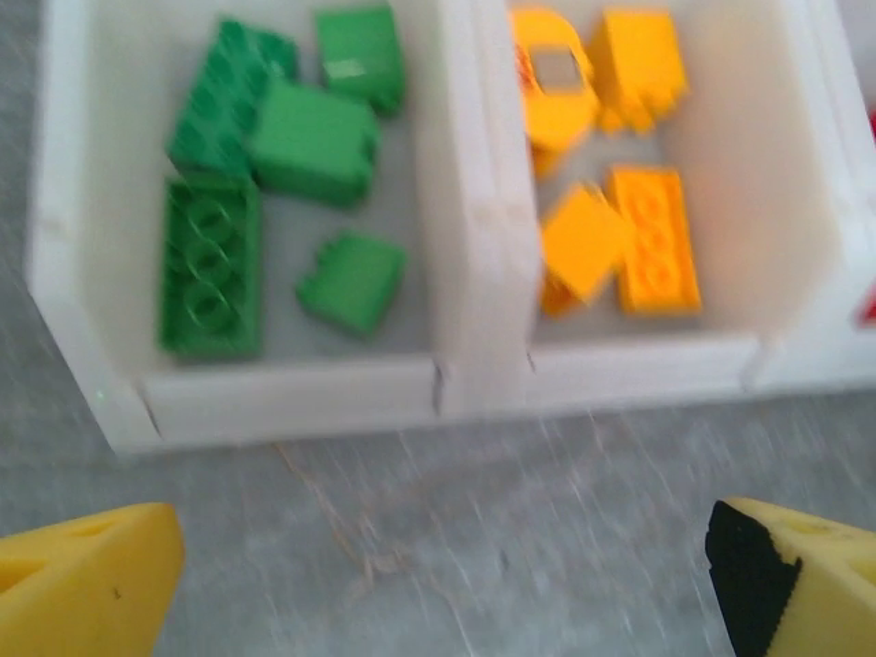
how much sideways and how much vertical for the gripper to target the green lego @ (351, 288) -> Adjust 3.2cm left and 0.1cm up.
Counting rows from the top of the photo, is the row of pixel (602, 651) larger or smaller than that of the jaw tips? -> The row number is larger for pixel (602, 651).
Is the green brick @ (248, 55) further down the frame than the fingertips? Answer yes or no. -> No.
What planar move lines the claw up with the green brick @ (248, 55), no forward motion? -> Slide 7.6cm left and 7.8cm up.
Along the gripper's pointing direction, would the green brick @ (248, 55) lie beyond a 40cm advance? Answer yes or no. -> No.
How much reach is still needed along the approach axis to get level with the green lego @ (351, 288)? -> About 11.1cm, forward only.
